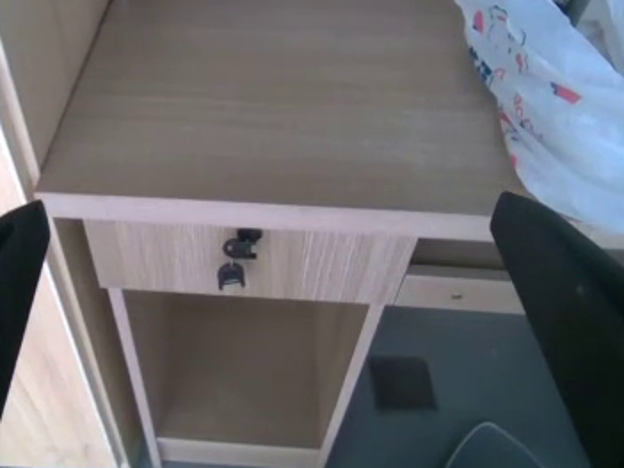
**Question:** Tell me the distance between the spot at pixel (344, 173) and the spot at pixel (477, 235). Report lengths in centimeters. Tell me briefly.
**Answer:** Roughly 11.9 centimeters in a straight line.

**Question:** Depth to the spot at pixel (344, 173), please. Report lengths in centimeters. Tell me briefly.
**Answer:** Roughly 50.2 centimeters.

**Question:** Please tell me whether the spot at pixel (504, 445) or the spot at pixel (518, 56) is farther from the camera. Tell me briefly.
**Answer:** The spot at pixel (504, 445) lies farther out.

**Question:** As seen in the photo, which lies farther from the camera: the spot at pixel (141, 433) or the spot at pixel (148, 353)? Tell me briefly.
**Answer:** The spot at pixel (141, 433), I'd say.

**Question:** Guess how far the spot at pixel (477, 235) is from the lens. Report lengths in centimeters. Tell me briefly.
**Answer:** 50.0 centimeters, roughly.

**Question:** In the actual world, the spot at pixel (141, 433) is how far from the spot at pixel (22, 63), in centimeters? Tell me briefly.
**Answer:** I get 74.7 centimeters.

